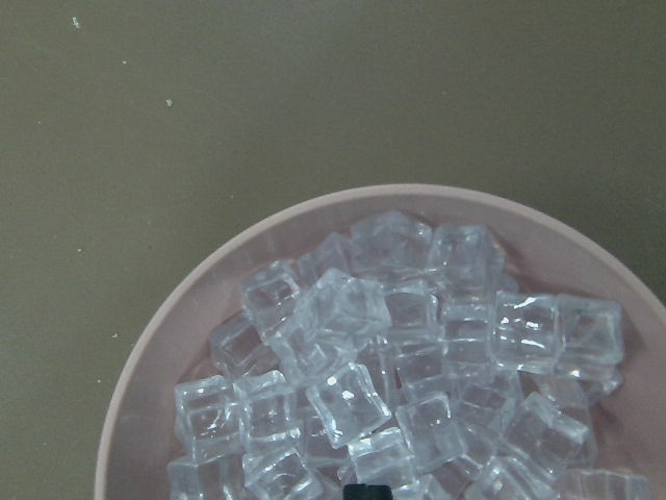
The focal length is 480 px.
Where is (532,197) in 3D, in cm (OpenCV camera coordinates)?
(10.3, -2.9, 25.2)

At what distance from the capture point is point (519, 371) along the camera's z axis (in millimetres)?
176

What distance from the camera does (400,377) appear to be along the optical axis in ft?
0.589

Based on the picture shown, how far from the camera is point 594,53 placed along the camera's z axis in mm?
256

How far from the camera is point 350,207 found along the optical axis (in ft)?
0.539

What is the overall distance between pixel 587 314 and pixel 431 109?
135mm

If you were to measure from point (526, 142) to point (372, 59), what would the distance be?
93 mm

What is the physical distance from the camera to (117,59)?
267 millimetres

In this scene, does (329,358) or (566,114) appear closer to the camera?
(329,358)

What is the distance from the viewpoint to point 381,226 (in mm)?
178

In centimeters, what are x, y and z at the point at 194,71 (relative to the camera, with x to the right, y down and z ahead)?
(-7.6, -9.9, 26.5)

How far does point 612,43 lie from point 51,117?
1.004ft

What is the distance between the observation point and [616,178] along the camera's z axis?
251 mm

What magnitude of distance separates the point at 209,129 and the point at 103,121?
0.059m

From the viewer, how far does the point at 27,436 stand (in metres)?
0.254

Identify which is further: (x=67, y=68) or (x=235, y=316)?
(x=67, y=68)

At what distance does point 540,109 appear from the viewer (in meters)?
0.255

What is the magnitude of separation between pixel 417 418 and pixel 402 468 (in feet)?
0.059

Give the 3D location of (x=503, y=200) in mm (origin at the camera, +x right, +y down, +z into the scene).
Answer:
(54, -17, 154)

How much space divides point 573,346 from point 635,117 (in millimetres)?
149

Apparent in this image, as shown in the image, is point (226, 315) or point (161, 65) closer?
point (226, 315)
